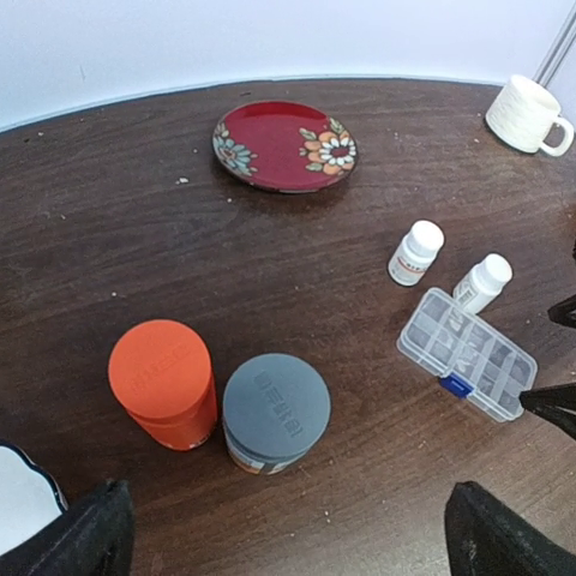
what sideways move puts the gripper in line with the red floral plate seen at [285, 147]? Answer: 0.3 in left.
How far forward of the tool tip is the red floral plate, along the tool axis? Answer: Around 15.5 in.
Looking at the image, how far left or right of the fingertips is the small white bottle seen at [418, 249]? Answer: 4.1 in right.
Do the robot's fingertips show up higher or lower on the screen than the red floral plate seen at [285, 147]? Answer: Lower.
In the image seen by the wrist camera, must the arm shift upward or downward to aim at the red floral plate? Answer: Up.
